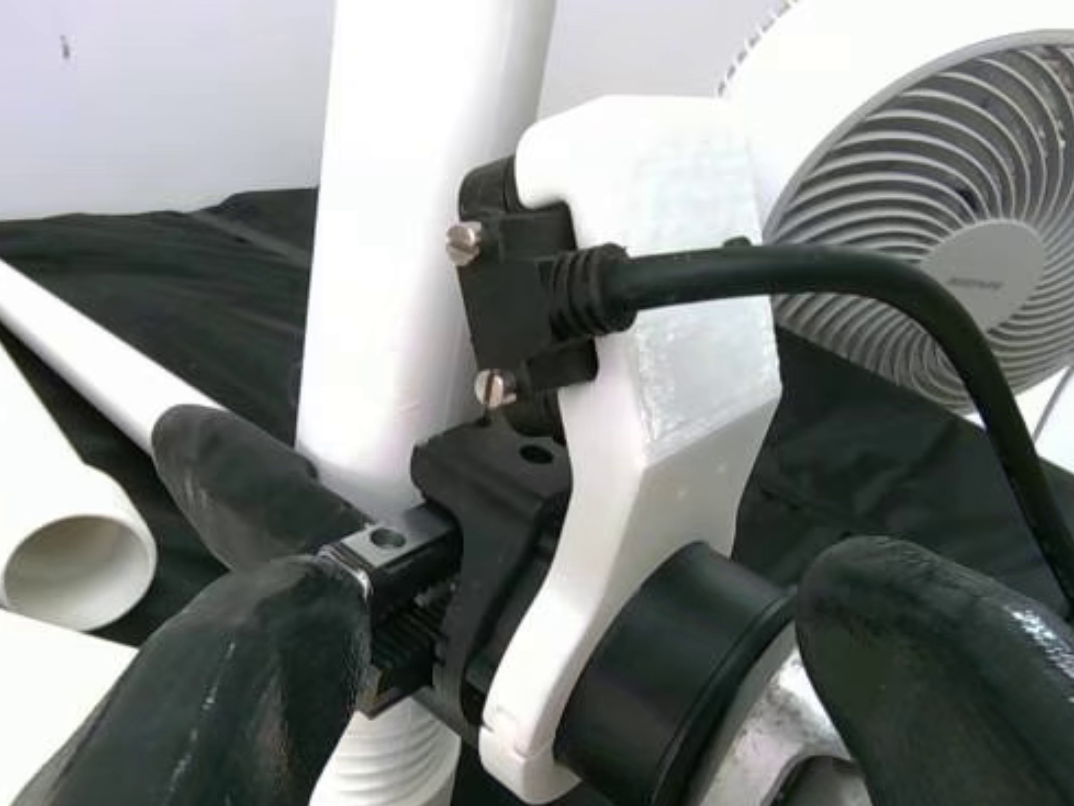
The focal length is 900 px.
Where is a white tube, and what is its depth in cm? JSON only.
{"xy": [130, 389], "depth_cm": 38.6}
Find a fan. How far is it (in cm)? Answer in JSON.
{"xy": [1004, 143], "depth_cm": 45.1}
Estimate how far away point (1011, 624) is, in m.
0.072
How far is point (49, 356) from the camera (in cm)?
44.4
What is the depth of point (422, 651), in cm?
15.5
